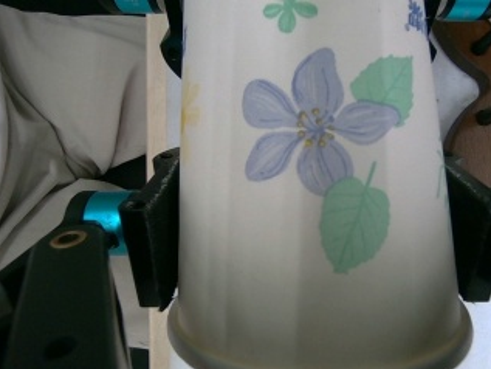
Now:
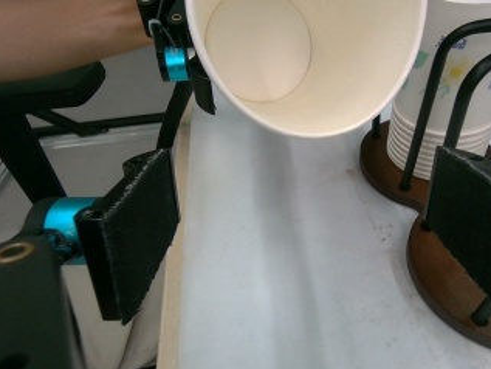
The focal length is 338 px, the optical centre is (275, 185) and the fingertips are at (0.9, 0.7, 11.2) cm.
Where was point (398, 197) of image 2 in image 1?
[464, 62]
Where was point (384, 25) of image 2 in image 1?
out of view
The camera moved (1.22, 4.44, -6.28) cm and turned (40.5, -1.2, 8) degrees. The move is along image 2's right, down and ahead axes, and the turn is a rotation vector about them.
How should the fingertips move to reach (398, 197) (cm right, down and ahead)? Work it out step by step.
Match in image 1: (464, 62)
Lens distortion: small
Corrected for the turn = (464, 62) rotated by (-40.5, 1.2, -8) degrees = (467, 284)
Shift in y = 284 - 197 = 87 px
Pixels from centre = 284 - 185 = 99 px
Depth = (focal length · move down - pixels from centre · move ahead) / shift = (338 · 4.44 - 99 · (-6.28)) / 87 = (1500.72 - (-621.72)) / 87 = 2122.44 / 87 = 24.4 cm
Right of the camera = (x - centre x) · depth / focal length = (398 - 275) · 24.4 / 338 = 8.9 cm
Down from the camera = (y - centre y) · depth / focal length = (197 - 185) · 24.4 / 338 = 0.9 cm
From the fingertips = (right, down, depth) - fingertips = (8.9, 0.9, 24.4) - (0.9, 0.7, 11.2) = (8.0, 0.2, 13.2) cm
Between the fingers? no
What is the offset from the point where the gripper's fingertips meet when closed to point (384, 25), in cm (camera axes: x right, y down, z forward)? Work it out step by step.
Match in image 1: out of view, so can't triangulate
Depth ≈ 11.6 cm
Right of the camera = (x - centre x) · depth / focal length = (384 - 275) · 11.6 / 338 = 3.7 cm
Down from the camera = (y - centre y) · depth / focal length = (25 - 185) · 11.6 / 338 = -5.5 cm
From the fingertips = (right, down, depth) - fingertips = (3.7, -5.5, 11.6) - (0.9, 0.7, 11.2) = (2.8, -6.2, 0.4) cm
Between the fingers? no
